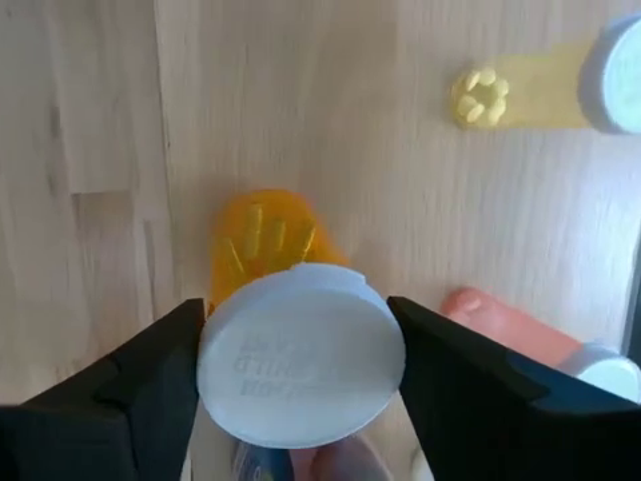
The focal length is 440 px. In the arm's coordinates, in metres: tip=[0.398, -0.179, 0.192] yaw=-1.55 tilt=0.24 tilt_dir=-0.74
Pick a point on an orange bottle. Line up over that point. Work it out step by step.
Orange bottle: pixel (273, 247)
Where the gripper would land: (302, 314)
Offset right in the picture ≈ -0.005 m
Offset up in the picture ≈ 0.014 m
Picture right, in the arm's axes = (cos(yaw), sin(yaw)) = (cos(-1.55), sin(-1.55)) = (0.021, -1.000)
Picture up, in the arm's axes = (-sin(yaw), cos(yaw)) = (1.000, 0.021)
Move = offset right × picture right + offset up × picture up = -0.005 × (0.021, -1.000) + 0.014 × (1.000, 0.021) = (0.014, 0.005) m
Target = tip + move = (0.398, -0.179) + (0.014, 0.005) = (0.412, -0.174) m
Distance to move = √(0.014² + 0.005²) = 0.015 m
Lined up already (within 0.02 m)? 0.015 < 0.02, so yes
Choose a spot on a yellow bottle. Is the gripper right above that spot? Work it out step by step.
Yellow bottle: pixel (553, 87)
Where the gripper would land: (302, 314)
Offset right in the picture ≈ 0.069 m
Offset up in the picture ≈ 0.057 m
Picture right, in the arm's axes = (cos(yaw), sin(yaw)) = (cos(-1.55), sin(-1.55)) = (0.021, -1.000)
Picture up, in the arm's axes = (-sin(yaw), cos(yaw)) = (1.000, 0.021)
Move = offset right × picture right + offset up × picture up = 0.069 × (0.021, -1.000) + 0.057 × (1.000, 0.021) = (0.058, -0.068) m
Target = tip + move = (0.398, -0.179) + (0.058, -0.068) = (0.456, -0.247) m
Distance to move = √(0.058² + (-0.068)²) = 0.089 m
Lined up (within 0.02 m)? 0.089 ≥ 0.02, so no
